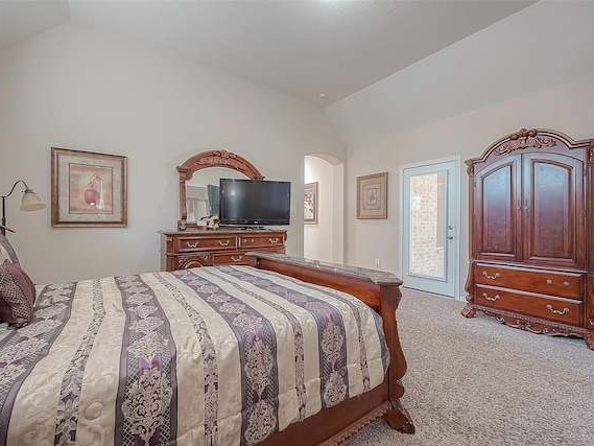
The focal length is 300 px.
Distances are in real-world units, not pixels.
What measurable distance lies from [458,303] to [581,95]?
2723 mm

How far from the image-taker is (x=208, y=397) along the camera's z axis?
962 mm

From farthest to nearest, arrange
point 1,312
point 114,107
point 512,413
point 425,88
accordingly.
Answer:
point 425,88
point 114,107
point 512,413
point 1,312

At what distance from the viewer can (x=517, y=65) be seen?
347 cm

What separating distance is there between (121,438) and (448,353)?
2.51 metres

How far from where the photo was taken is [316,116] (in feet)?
17.9

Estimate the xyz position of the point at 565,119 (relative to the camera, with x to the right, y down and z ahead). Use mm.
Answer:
(2979, -1151, 3429)

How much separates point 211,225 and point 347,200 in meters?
3.00

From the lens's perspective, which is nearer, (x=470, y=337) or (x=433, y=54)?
(x=470, y=337)

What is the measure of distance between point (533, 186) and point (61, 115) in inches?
198

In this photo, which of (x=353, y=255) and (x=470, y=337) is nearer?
(x=470, y=337)

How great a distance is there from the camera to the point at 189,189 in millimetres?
4001

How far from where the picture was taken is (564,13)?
289cm

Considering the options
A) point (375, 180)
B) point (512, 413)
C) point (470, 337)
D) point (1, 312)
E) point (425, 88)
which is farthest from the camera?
point (375, 180)

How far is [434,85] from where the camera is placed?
4128 millimetres

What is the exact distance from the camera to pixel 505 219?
326 cm

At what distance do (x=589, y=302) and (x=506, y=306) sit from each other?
25.3 inches

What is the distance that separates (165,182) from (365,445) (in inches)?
139

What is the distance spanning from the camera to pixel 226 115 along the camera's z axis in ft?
14.3

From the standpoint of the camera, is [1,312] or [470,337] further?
[470,337]

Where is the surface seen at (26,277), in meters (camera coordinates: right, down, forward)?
(-1.33, 0.27, 1.42)

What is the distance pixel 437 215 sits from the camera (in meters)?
4.63

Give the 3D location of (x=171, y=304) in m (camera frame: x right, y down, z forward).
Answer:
(-0.60, 0.39, 1.41)
